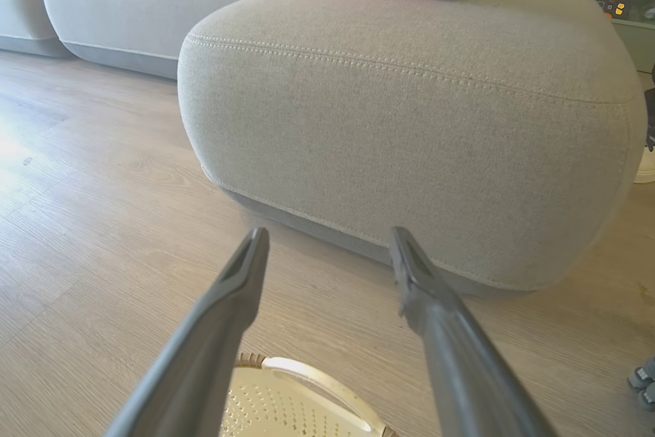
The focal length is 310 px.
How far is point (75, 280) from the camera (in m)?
0.506
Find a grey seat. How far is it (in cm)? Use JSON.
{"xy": [437, 115], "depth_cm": 28.9}
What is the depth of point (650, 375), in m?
0.310
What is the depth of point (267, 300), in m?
0.485
